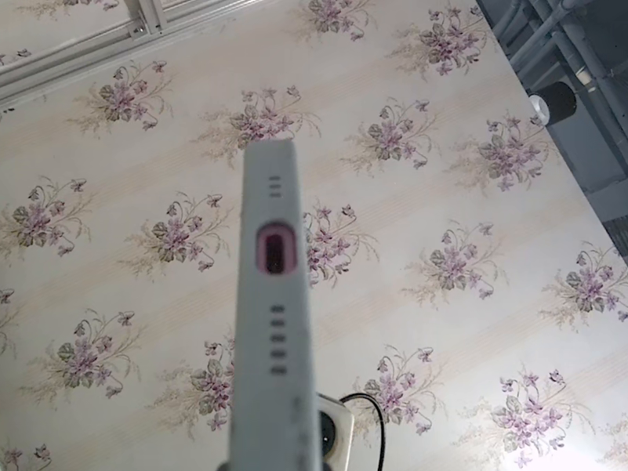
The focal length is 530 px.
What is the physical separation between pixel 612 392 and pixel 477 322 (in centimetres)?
21.8

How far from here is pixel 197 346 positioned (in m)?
0.796

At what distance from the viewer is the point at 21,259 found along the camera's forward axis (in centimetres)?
77.8

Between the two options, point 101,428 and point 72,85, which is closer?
point 101,428

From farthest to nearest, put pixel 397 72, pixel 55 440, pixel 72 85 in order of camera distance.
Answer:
pixel 397 72
pixel 72 85
pixel 55 440

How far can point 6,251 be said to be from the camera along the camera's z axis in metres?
0.777

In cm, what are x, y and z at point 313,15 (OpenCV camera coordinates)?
(-0.5, -36.4, 90.2)

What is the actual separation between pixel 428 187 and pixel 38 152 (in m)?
0.632

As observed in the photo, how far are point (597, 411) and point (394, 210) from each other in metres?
0.406

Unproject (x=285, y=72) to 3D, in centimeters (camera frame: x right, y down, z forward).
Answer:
(-5.1, -26.2, 88.0)

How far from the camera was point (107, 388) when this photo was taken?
0.770 m

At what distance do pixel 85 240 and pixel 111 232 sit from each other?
0.132ft

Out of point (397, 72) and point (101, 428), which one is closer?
point (101, 428)

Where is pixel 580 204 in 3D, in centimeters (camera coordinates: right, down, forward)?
(43.5, -5.2, 90.9)

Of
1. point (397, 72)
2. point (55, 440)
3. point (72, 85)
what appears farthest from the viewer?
point (397, 72)

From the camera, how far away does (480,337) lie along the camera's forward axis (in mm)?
851

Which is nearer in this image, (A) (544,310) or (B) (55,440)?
(B) (55,440)

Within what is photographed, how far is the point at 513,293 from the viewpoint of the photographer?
86.9 centimetres

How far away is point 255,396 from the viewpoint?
0.074m

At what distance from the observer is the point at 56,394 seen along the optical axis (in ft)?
2.487

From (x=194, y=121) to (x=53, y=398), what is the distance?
1.454 ft

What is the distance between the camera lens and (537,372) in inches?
33.46

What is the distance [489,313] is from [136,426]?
553 millimetres
